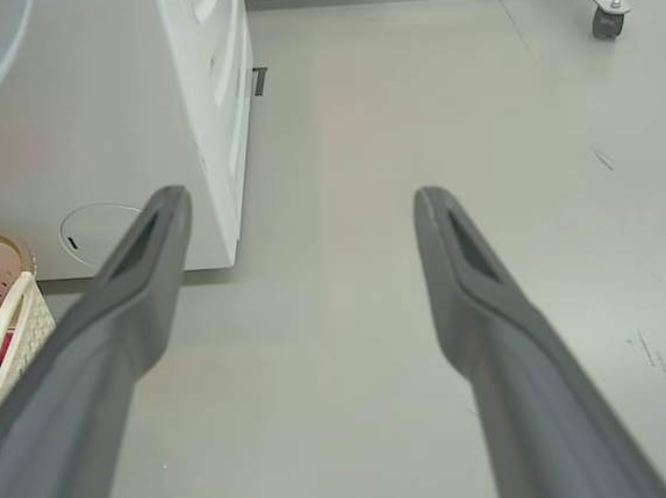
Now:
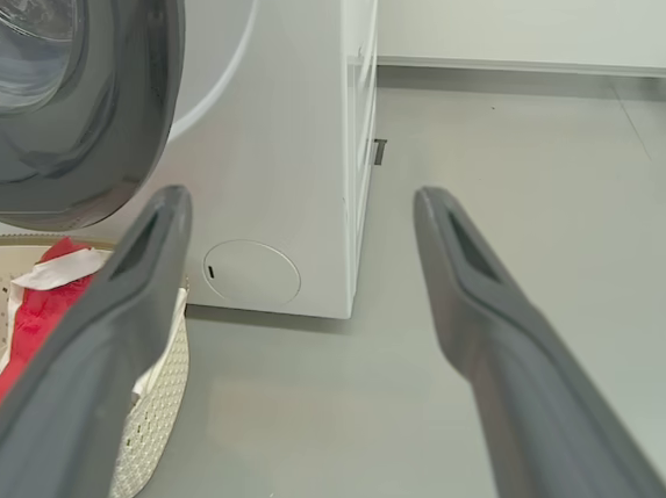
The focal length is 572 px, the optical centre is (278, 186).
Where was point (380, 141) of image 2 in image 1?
[259, 69]
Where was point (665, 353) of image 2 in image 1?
[552, 250]
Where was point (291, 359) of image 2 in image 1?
[178, 320]
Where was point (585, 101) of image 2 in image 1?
[463, 1]
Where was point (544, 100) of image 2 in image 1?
[423, 4]
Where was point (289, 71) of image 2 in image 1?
[95, 5]
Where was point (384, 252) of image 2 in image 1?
[269, 189]
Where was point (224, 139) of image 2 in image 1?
[43, 96]
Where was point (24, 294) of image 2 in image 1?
out of view
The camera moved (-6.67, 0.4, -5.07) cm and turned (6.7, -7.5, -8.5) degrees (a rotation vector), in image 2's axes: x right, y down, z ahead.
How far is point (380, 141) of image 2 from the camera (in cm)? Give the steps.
Match in image 1: (259, 69)
Lens distortion: small
Without the rotation = (259, 69) rotated by (-6.7, 7.5, 8.5) degrees = (346, 141)
Shift in x = 346 - 380 = -34 px
Pixels from centre = 346 - 278 = 68 px
Depth = (focal length · move right - pixels from centre · move ahead) / shift = (572 · (-6.67) - 68 · (-5.07)) / (-34) = (-3815.24 - (-344.76)) / (-34) = -3470.48 / (-34) = 102.1 cm
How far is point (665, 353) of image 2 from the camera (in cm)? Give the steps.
Match in image 1: (552, 250)
Lens distortion: too large to triangulate
Depth ≈ 61.3 cm
